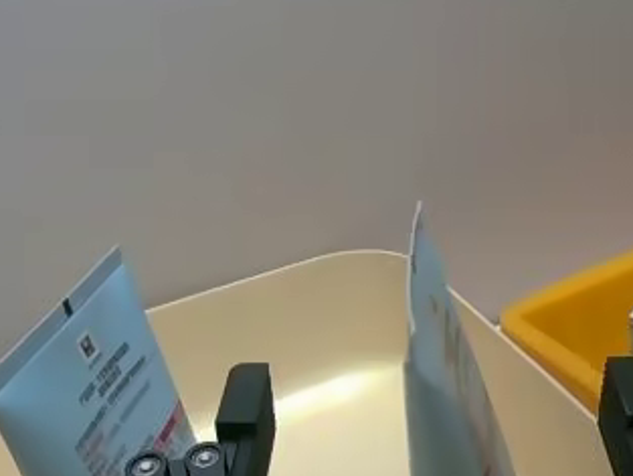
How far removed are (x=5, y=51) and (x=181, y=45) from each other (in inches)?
3.15

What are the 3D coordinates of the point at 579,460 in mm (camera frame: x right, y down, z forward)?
(100, 84, 292)

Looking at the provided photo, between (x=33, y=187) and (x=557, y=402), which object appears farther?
(x=33, y=187)

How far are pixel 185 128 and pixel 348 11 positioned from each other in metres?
0.105

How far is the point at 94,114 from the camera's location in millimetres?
408

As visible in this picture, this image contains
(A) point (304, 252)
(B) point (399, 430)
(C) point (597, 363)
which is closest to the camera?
(C) point (597, 363)

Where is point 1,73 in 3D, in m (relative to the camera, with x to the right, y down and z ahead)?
(-0.147, -0.077, 0.393)

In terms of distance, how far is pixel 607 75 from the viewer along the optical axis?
463 millimetres

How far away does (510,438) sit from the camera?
35.4 centimetres

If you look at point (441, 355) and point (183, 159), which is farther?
point (183, 159)

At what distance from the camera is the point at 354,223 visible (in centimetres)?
45.8

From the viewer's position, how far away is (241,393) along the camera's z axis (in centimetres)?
17.2

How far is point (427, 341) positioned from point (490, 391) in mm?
194

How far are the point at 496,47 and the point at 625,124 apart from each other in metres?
0.104

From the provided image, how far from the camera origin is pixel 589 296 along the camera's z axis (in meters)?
0.376

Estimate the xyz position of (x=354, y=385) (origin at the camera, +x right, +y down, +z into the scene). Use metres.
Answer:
(0.023, 0.085, 0.462)

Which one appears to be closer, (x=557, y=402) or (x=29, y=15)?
(x=557, y=402)

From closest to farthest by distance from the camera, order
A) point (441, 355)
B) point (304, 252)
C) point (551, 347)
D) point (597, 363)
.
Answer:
point (441, 355), point (551, 347), point (597, 363), point (304, 252)

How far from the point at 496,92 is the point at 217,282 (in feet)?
0.627

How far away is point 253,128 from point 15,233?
13.0cm

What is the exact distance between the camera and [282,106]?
1.400 feet

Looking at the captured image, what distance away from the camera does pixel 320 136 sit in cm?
43.6

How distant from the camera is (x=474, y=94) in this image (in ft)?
1.470
